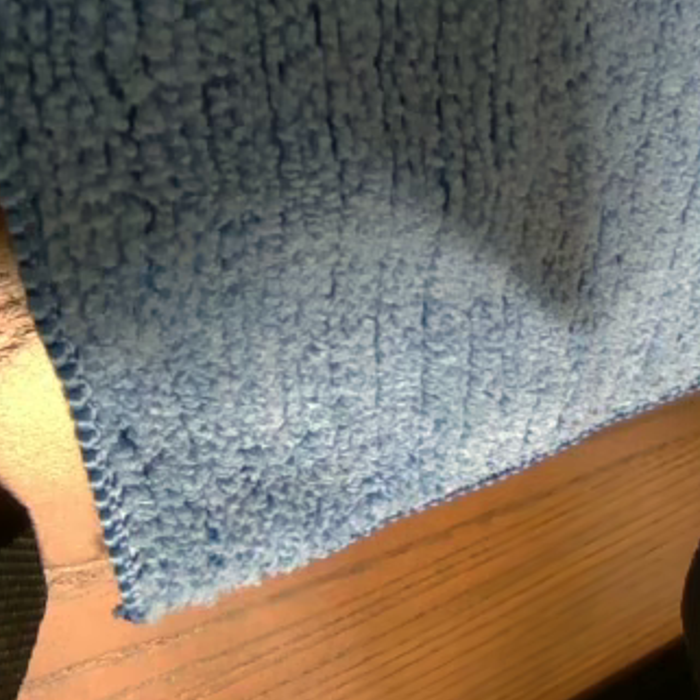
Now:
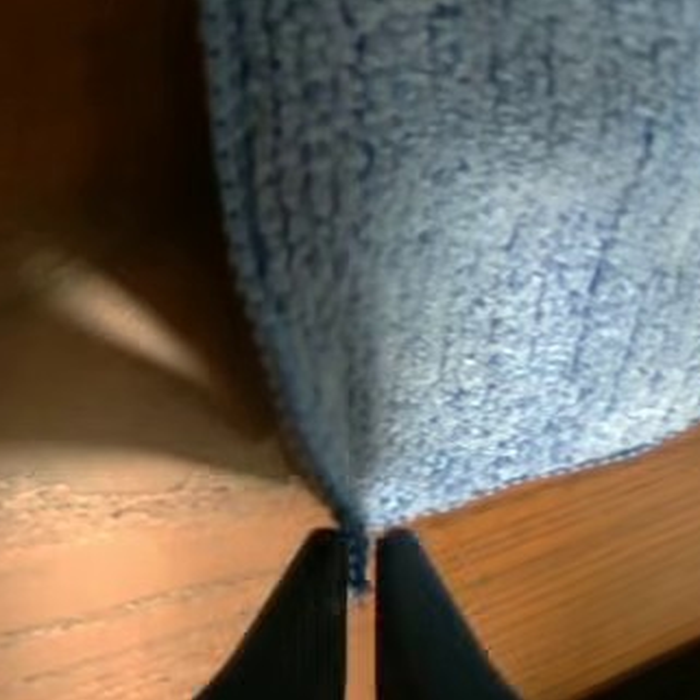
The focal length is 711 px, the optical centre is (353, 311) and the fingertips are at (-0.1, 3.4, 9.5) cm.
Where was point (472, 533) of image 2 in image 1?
[397, 572]
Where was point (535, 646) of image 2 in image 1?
[482, 675]
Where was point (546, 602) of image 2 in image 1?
[485, 633]
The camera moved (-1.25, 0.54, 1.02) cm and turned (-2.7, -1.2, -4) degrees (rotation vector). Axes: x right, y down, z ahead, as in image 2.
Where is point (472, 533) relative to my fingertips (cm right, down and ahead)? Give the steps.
Match in image 1: (397, 572)
Lens distortion: small
With the camera's turn undone = (397, 572) rotated by (2.7, 1.2, 4) degrees = (394, 538)
Parallax in x = 394 - 472 = -78 px
Pixels from centre = 394 - 353 = 41 px
Depth = (focal length * move right - pixels from centre * move ahead) / parallax = (711 * (-1.25) - 41 * 1.02) / (-78) = (-888.75 - 41.82) / (-78) = -930.57 / (-78) = 11.9 cm
Right of the camera = (x - centre x) * depth / focal length = (472 - 353) * 11.9 / 711 = 2.0 cm
Down from the camera = (y - centre y) * depth / focal length = (533 - 311) * 11.9 / 711 = 3.7 cm
Offset = (right, down, depth) - fingertips = (2.0, 3.7, 11.9) - (-0.1, 3.4, 9.5) = (2.1, 0.3, 2.4) cm
Between the fingers? no
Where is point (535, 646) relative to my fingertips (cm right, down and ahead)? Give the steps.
Match in image 1: (482, 675)
Lens distortion: small
With the camera's turn undone = (482, 675) rotated by (2.7, 1.2, 4) degrees = (470, 643)
Parallax in x = 470 - 535 = -65 px
Pixels from centre = 470 - 353 = 117 px
Depth = (focal length * move right - pixels from centre * move ahead) / parallax = (711 * (-1.25) - 117 * 1.02) / (-65) = (-888.75 - 119.34) / (-65) = -1008.09 / (-65) = 15.5 cm
Right of the camera = (x - centre x) * depth / focal length = (535 - 353) * 15.5 / 711 = 4.0 cm
Down from the camera = (y - centre y) * depth / focal length = (646 - 311) * 15.5 / 711 = 7.3 cm
Offset = (right, down, depth) - fingertips = (4.0, 7.3, 15.5) - (-0.1, 3.4, 9.5) = (4.1, 3.9, 6.0) cm
Between the fingers? no
